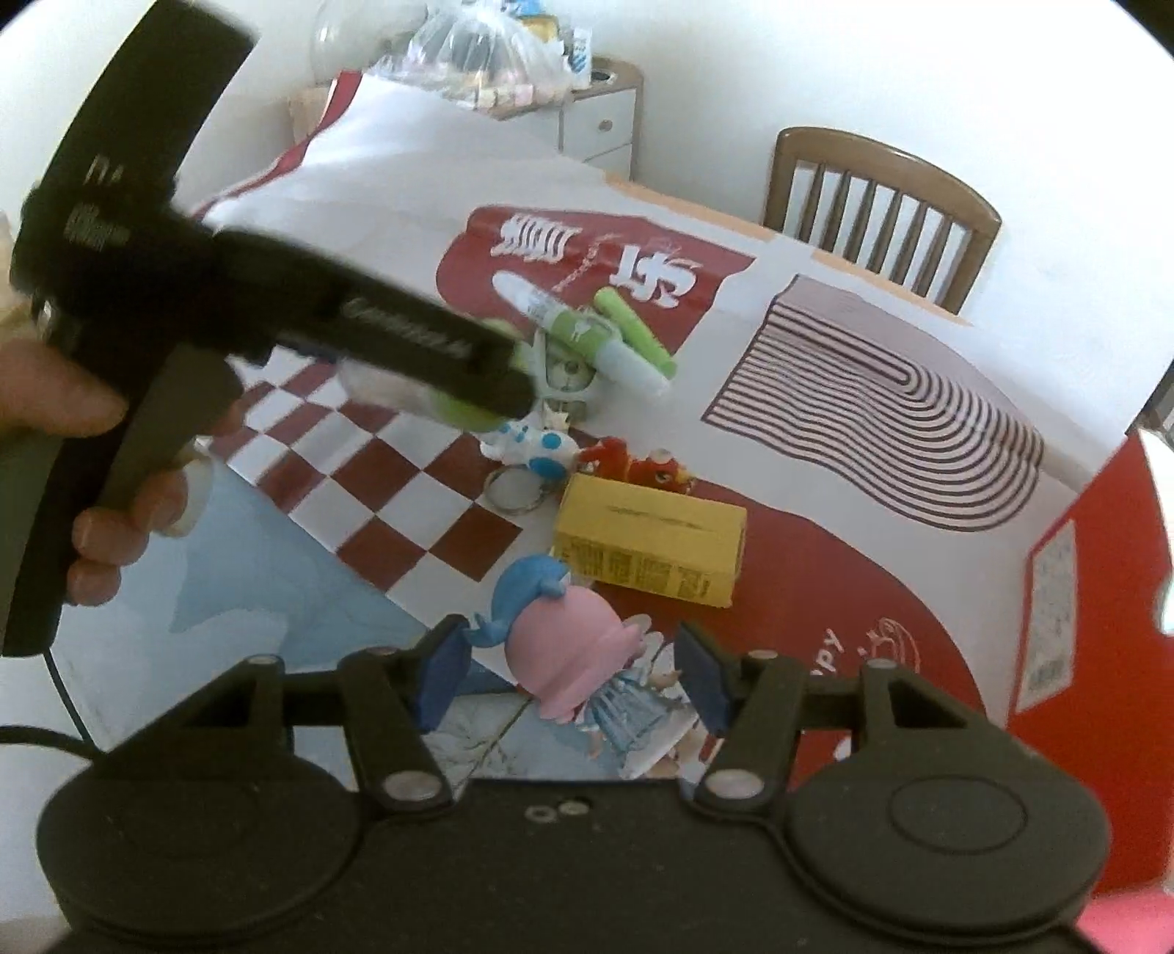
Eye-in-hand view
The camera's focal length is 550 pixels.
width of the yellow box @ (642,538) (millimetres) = 40
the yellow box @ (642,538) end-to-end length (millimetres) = 71
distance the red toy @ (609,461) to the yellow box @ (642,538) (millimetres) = 43
